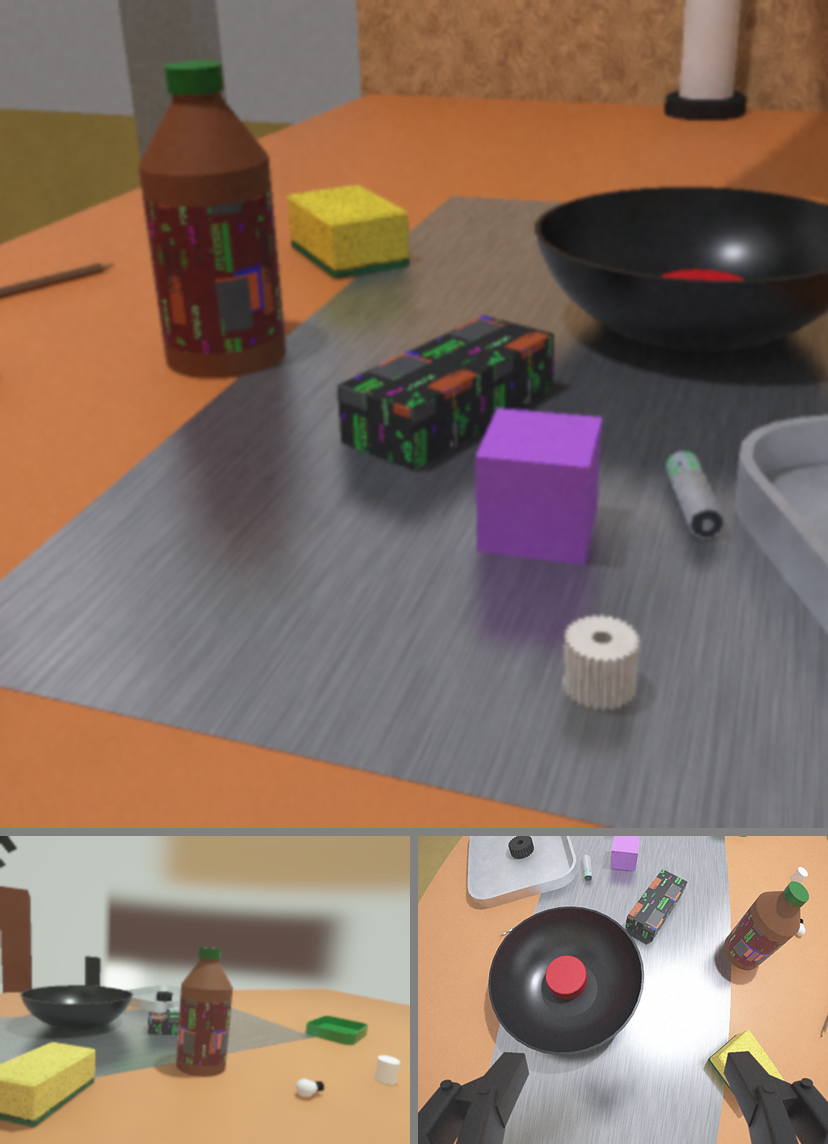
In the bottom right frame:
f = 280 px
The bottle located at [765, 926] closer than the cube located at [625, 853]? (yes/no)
Yes
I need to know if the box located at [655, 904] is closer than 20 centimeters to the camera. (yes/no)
No
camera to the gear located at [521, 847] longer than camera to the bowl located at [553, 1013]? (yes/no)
Yes
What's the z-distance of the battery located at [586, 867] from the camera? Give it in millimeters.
I'd estimate 438 millimeters.
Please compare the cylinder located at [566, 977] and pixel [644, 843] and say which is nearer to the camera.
The closer one is the cylinder located at [566, 977].
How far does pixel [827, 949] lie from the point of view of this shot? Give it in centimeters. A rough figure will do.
Depth: 44 centimeters.
